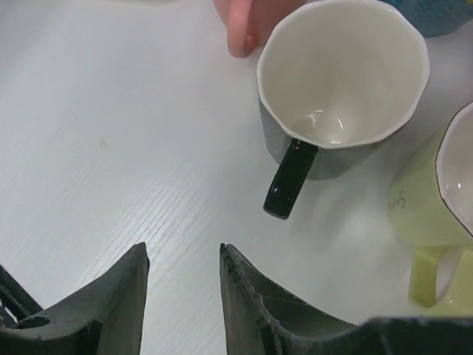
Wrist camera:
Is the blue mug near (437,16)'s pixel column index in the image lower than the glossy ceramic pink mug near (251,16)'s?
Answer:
no
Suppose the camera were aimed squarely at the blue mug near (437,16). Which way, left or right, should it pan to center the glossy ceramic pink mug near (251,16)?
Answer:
left
